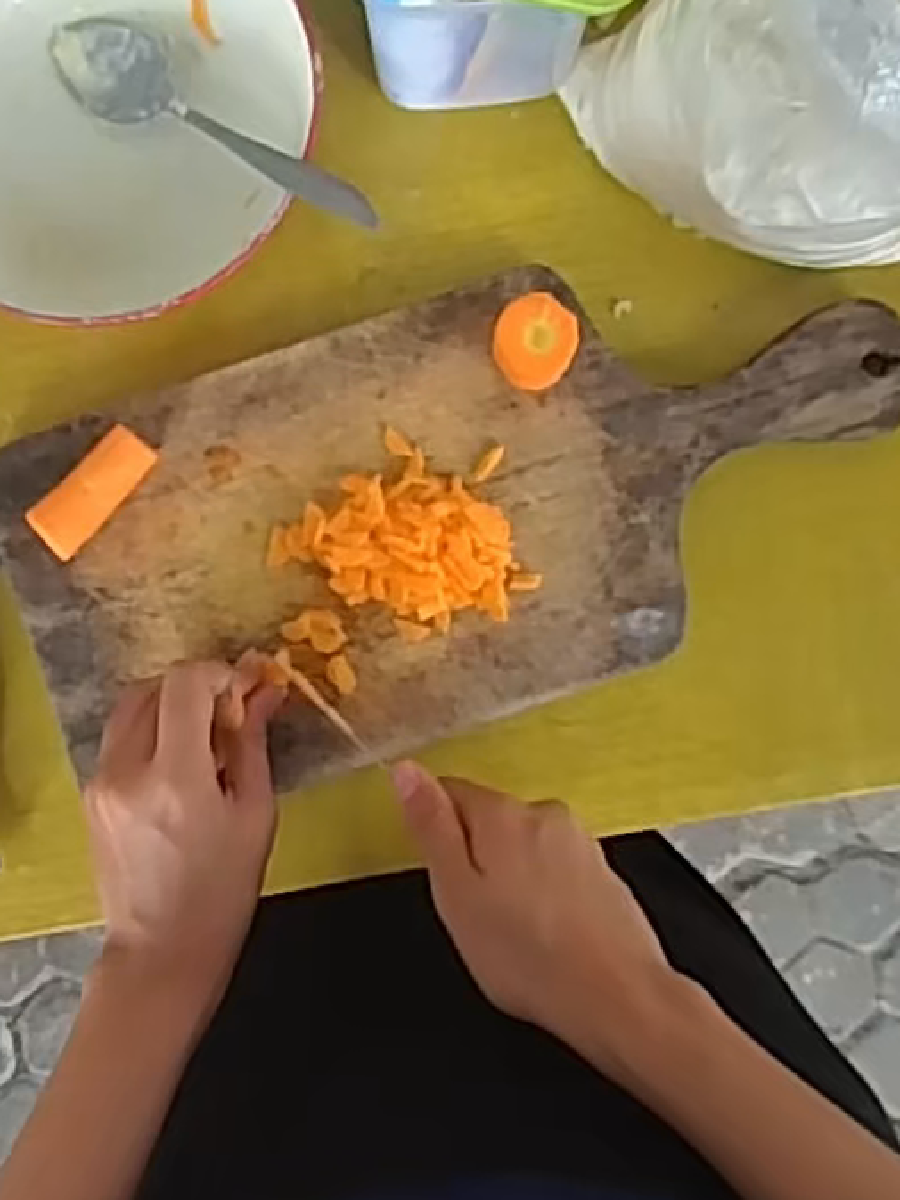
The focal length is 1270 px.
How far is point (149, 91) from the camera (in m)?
0.48
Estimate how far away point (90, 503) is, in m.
0.49
